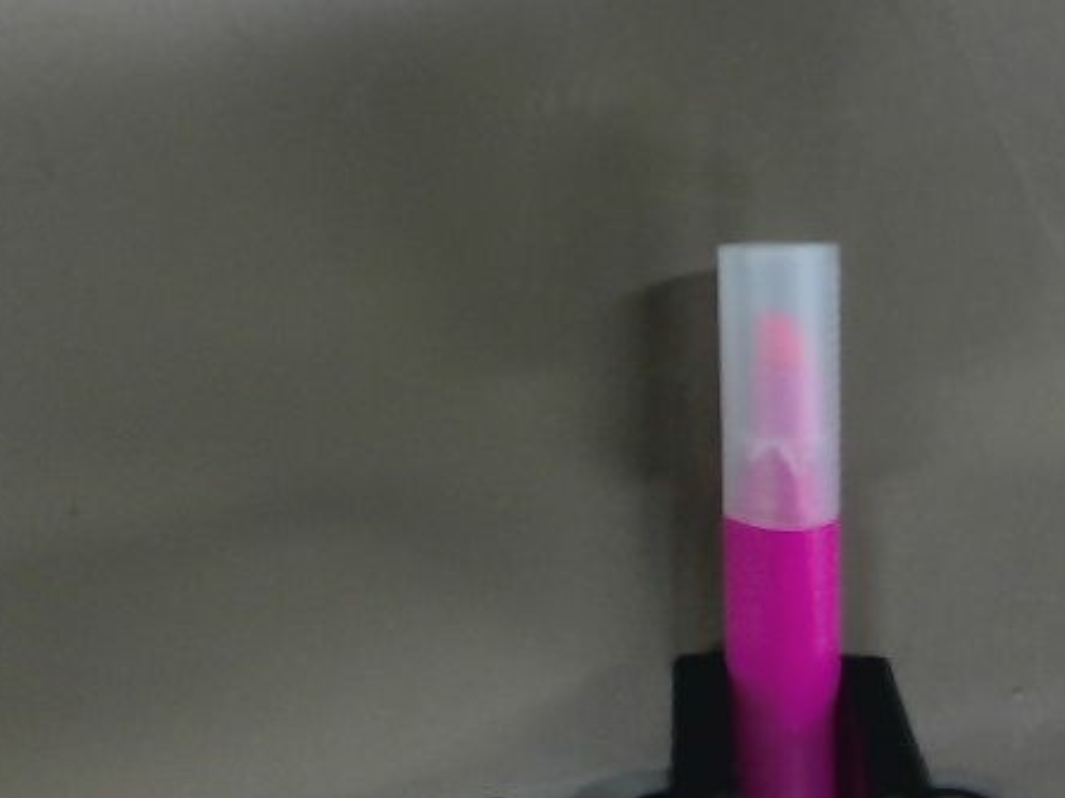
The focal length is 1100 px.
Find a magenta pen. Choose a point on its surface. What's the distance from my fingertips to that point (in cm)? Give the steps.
Where the fingertips would meet: pixel (780, 724), depth ≈ 16.0 cm
Magenta pen: pixel (780, 479), depth ≈ 14.2 cm
Ahead = object depth − fingertip depth = 14.2 − 16.0 = -1.8 cm
Right of the fingertips ≈ -0.1 cm
Down from the fingertips ≈ -3.8 cm
Total distance = √(ahead² + right² + down²) = √((-1.8)² + (-0.1)² + (-3.8)²) = 4.2 cm
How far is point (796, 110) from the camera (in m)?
0.155
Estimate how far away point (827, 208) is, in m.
0.156
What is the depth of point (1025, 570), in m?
0.164
